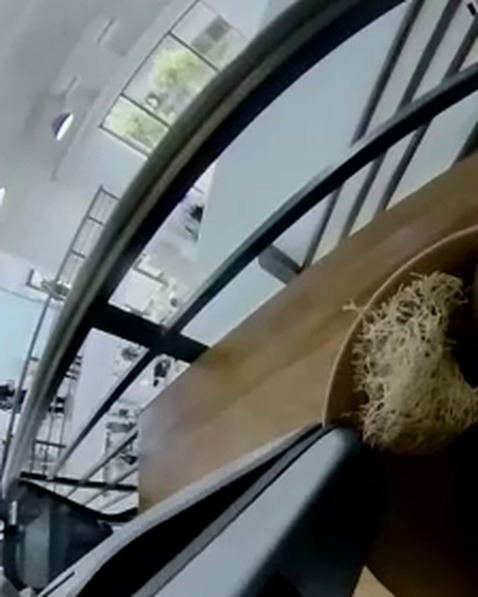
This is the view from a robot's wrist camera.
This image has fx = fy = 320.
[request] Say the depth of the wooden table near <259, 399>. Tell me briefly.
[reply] Roughly 50.5 cm.
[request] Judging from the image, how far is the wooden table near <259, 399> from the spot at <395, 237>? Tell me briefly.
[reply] roughly 32.8 cm
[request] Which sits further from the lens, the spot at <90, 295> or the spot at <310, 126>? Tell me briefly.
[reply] The more distant is the spot at <310, 126>.
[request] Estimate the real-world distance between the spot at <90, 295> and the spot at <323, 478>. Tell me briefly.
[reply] I'd say 68.2 cm.
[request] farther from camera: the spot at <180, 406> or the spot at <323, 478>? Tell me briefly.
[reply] Farther: the spot at <180, 406>
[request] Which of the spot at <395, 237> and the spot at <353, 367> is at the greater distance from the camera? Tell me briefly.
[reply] The spot at <395, 237> sits farther back.
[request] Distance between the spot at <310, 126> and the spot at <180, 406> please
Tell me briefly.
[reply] It's about 172.6 cm.
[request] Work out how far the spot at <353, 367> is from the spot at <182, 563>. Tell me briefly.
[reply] It's about 7.7 cm.
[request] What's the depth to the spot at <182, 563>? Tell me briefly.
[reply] Looks like 5.2 cm.
